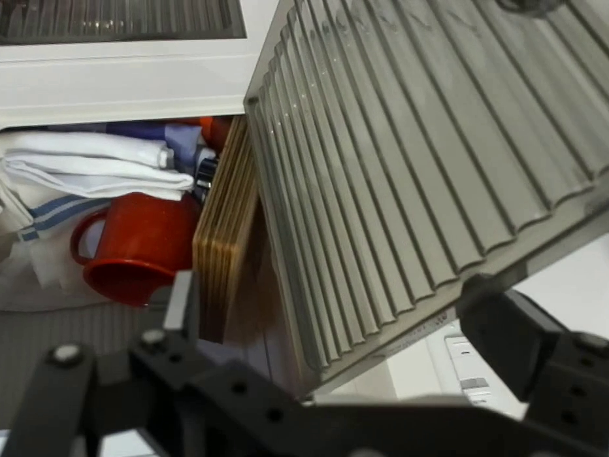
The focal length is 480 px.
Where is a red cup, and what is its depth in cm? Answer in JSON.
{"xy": [145, 247], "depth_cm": 34.7}
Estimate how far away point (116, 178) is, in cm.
33.9
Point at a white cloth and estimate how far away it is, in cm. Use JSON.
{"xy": [89, 177], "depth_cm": 33.9}
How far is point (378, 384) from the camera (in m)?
0.239
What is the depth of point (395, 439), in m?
0.087
